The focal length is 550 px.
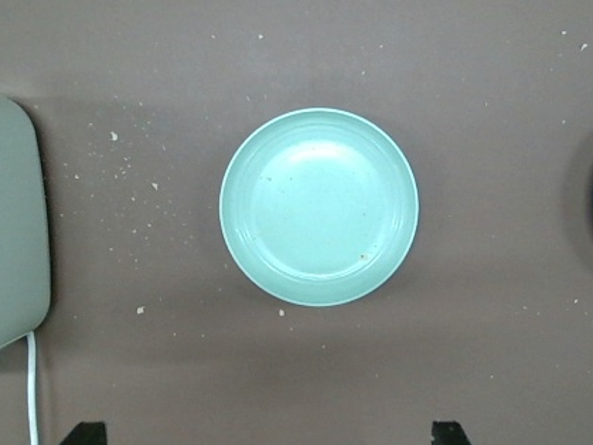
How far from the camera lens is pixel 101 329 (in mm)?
594

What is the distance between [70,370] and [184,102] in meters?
0.316

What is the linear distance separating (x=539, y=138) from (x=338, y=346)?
30.1 cm

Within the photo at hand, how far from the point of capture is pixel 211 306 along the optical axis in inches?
23.13

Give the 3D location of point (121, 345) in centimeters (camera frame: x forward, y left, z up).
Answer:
(59.5, 19.0, -13.3)

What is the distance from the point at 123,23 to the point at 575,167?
0.484 metres

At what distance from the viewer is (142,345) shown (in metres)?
0.595

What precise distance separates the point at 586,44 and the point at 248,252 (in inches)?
15.80

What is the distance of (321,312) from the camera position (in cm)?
58.5

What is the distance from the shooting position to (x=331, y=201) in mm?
564

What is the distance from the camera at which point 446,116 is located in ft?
1.826

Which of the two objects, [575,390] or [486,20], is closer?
[486,20]

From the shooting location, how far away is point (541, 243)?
56.8 centimetres

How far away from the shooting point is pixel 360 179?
559 millimetres

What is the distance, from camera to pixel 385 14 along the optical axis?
0.546 meters

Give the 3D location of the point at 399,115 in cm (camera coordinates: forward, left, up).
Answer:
(55.8, -10.5, 10.9)

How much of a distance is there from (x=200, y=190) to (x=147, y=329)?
6.34 inches

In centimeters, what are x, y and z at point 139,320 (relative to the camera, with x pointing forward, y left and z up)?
(59.2, 16.9, -10.6)

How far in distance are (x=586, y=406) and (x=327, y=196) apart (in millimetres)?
364
